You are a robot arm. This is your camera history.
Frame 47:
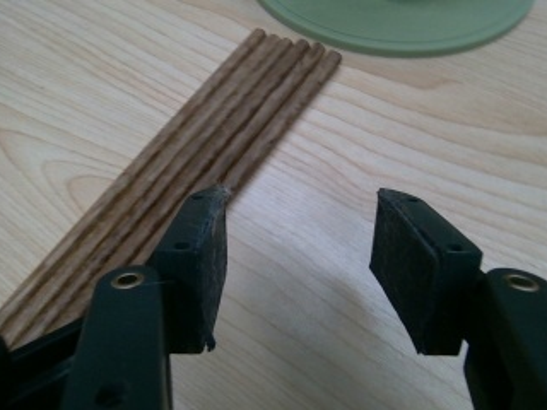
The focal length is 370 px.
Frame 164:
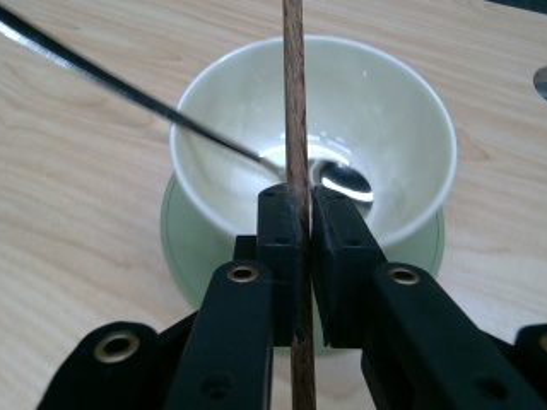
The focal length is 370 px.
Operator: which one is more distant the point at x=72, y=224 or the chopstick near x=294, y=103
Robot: point at x=72, y=224
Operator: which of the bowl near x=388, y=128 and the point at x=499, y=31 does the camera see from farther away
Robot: point at x=499, y=31
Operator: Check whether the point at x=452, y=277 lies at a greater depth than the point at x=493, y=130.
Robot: No.
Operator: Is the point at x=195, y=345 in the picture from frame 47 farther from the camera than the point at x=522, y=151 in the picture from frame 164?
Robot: No.
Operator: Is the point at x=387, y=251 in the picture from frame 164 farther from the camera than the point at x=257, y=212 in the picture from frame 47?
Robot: Yes.
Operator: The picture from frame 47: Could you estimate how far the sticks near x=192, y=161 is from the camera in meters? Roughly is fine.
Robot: 0.14
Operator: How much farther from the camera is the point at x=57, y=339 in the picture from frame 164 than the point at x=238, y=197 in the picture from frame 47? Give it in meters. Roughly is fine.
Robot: 0.04
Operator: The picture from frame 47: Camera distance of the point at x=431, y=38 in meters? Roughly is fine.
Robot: 0.18
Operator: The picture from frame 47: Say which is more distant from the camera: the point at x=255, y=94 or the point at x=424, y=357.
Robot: point at x=255, y=94
